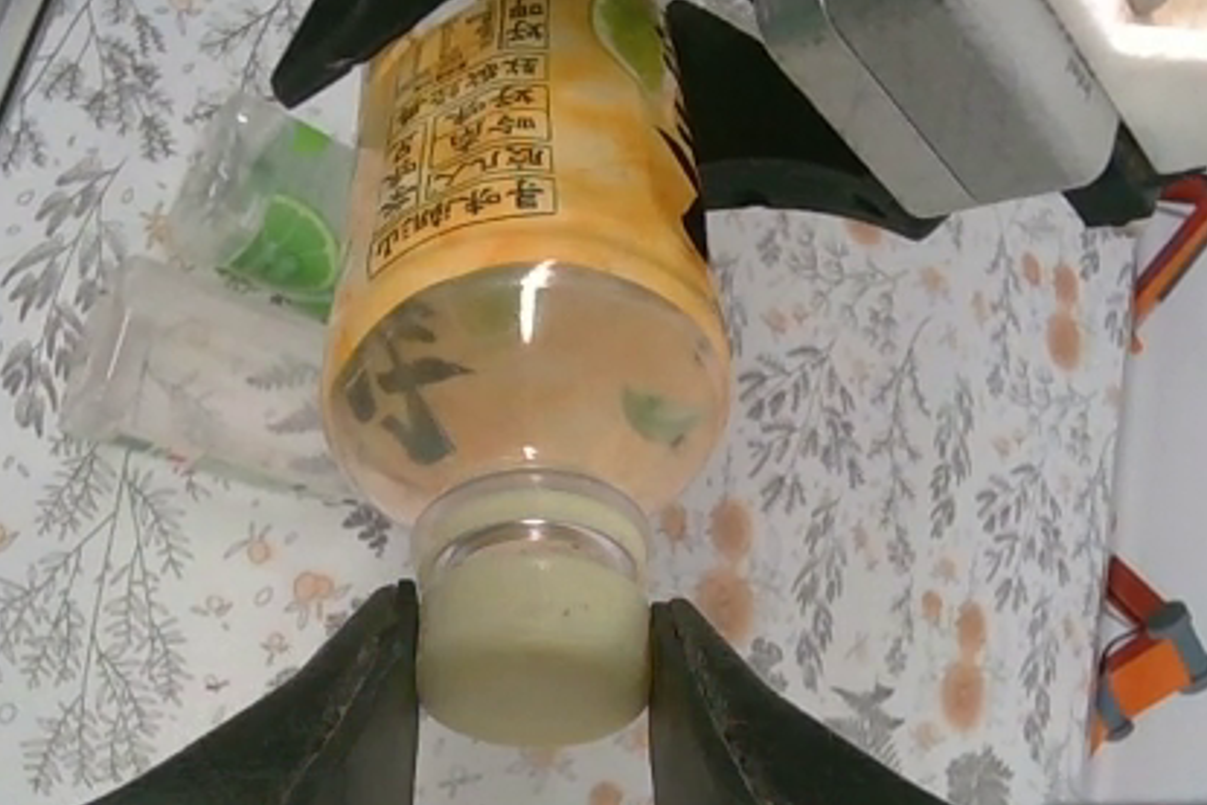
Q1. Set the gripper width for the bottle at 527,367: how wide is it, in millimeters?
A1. 58 mm.

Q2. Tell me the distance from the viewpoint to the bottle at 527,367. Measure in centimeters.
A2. 15.8 cm.

